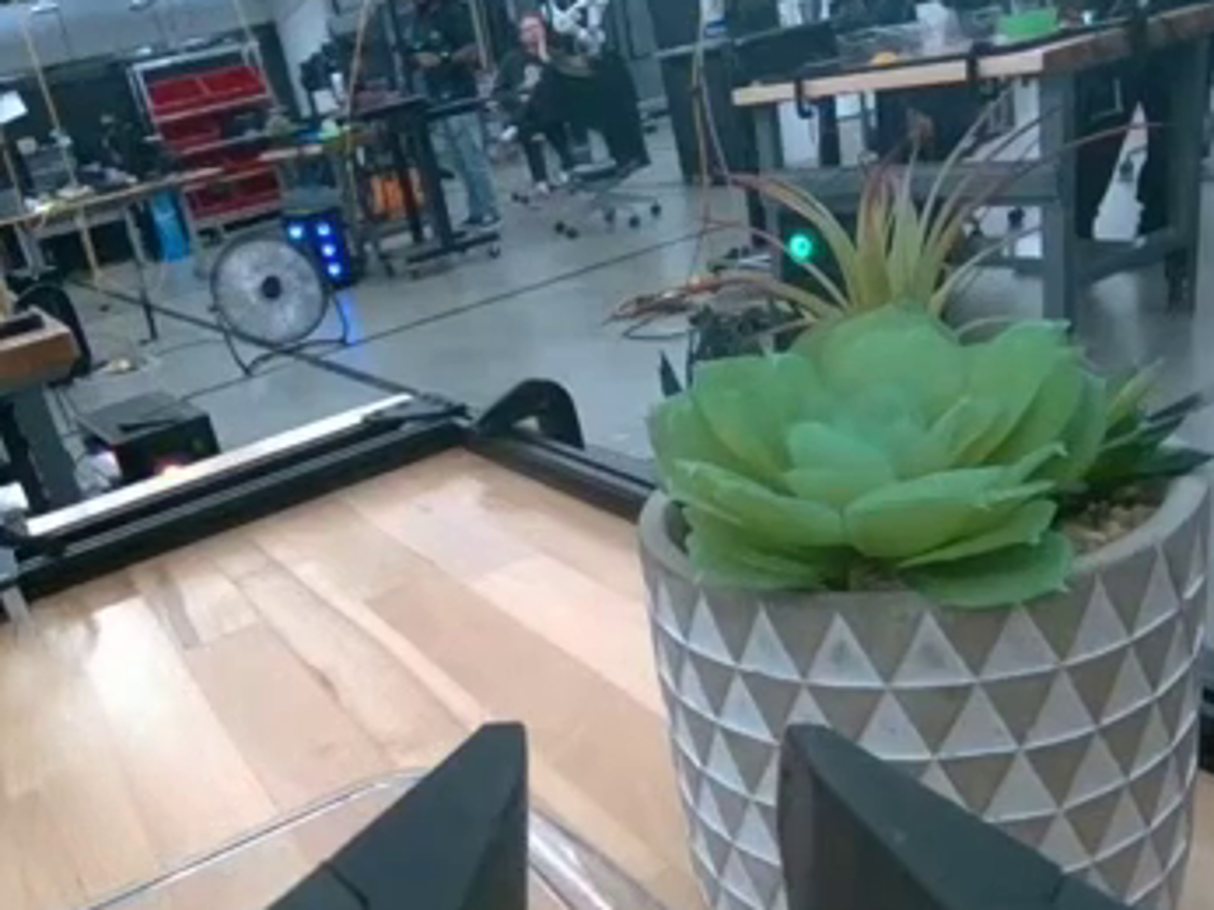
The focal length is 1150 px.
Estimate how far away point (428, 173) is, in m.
4.40
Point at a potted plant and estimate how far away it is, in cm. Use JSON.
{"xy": [921, 523], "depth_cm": 21.1}
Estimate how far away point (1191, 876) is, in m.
0.31
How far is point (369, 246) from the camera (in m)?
4.43
